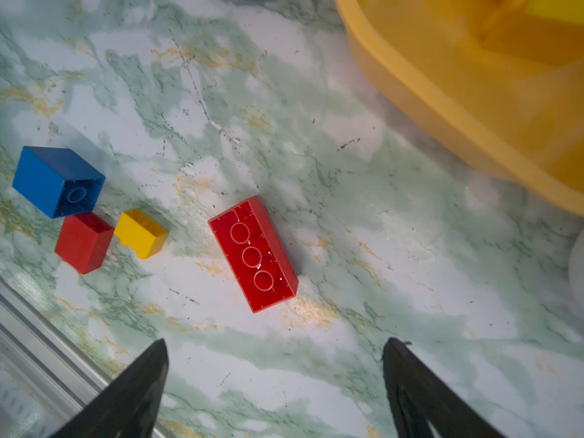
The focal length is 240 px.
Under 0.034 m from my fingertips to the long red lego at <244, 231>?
Nope

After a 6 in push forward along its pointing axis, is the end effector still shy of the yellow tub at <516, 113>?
Nope

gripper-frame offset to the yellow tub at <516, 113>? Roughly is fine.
Right by 5 in, up by 3 in and forward by 3 in

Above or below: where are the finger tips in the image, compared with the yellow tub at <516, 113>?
Below

